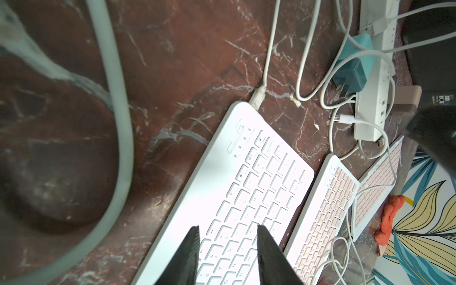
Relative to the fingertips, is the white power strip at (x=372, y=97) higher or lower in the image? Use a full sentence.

The white power strip at (x=372, y=97) is higher in the image.

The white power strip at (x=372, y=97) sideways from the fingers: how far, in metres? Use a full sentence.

Measured sideways from the fingers, the position of the white power strip at (x=372, y=97) is 0.197 m to the right.

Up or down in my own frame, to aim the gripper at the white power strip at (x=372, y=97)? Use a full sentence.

In gripper coordinates, pointing straight at the white power strip at (x=372, y=97) requires the gripper to move up.

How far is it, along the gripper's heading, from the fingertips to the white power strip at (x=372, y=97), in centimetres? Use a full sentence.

To be level with the white power strip at (x=372, y=97), the gripper must still advance 15.5 cm.

